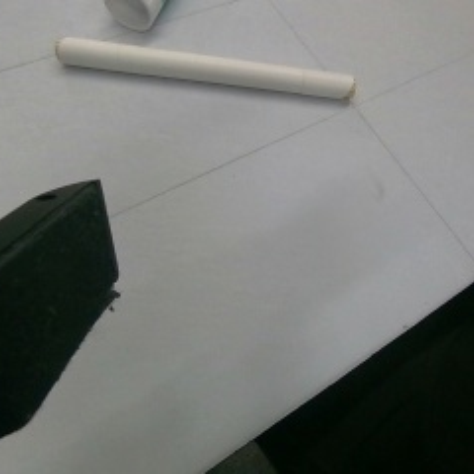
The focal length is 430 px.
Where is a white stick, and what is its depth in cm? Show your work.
Position in the image: (204, 68)
Endpoints: (55, 49), (355, 88)
Size in the image = sqrt((355 - 55)^2 + (88 - 49)^2) = 303 px
Real size ≈ 14.6 cm
Distance = focal length * real size / size in the image = 430 * 14.6 / 303 = 20.7 cm
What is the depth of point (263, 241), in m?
0.189
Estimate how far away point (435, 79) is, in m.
0.246
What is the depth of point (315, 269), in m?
0.188
